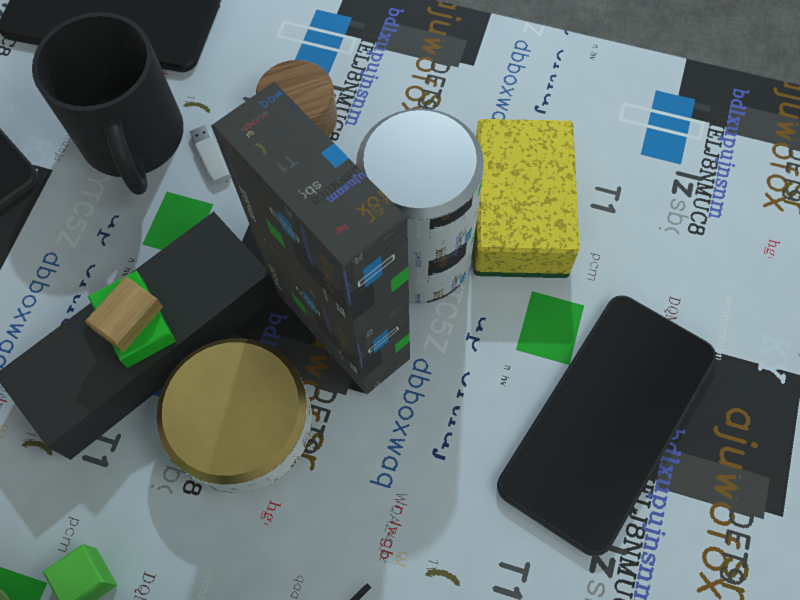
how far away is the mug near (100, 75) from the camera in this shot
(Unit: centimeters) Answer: That's 58.4 centimetres.
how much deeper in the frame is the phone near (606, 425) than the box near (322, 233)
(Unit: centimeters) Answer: The phone near (606, 425) is 15.0 centimetres farther back.
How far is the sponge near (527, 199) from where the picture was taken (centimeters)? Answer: Its depth is about 52.5 centimetres.
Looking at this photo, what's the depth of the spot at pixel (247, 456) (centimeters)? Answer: Looks like 47.4 centimetres.
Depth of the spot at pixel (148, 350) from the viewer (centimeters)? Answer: I'd say 48.9 centimetres.
